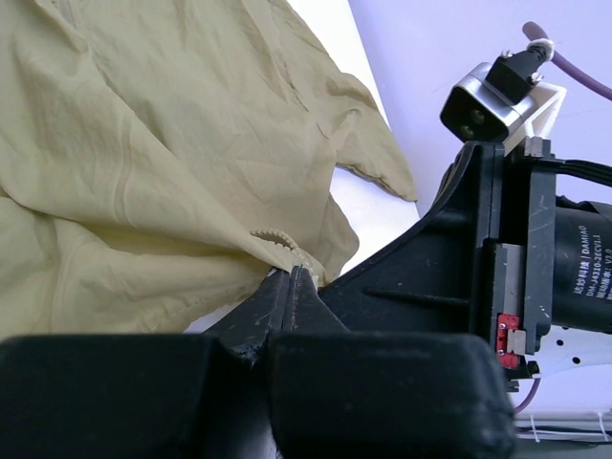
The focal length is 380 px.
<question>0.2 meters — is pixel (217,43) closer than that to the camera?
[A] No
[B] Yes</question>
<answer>A</answer>
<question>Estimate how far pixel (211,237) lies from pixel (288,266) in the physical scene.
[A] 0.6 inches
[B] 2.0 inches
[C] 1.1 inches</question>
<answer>B</answer>
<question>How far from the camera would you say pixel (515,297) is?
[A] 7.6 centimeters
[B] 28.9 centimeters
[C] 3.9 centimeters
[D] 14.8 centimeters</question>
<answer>D</answer>
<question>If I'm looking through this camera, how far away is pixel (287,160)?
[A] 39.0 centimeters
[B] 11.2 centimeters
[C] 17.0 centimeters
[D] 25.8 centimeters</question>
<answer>A</answer>
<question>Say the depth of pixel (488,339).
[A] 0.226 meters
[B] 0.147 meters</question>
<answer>B</answer>
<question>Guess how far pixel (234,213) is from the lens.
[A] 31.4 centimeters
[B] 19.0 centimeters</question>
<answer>A</answer>
